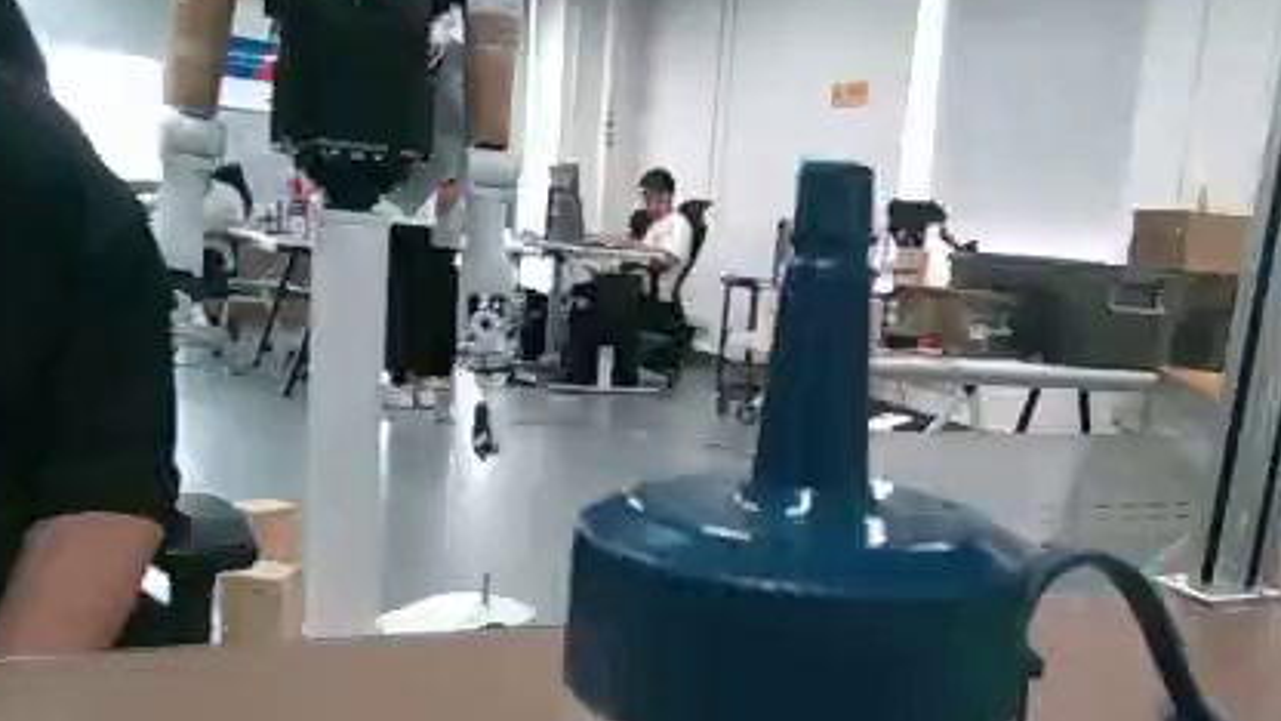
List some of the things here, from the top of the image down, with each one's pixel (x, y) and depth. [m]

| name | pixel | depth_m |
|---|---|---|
| cardboard box | [1193, 241] | 2.838 |
| white desk | [592, 257] | 6.177 |
| cardboard box | [953, 321] | 2.539 |
| black office chair | [666, 346] | 6.336 |
| white desk | [965, 374] | 2.363 |
| cardboard box | [263, 605] | 1.762 |

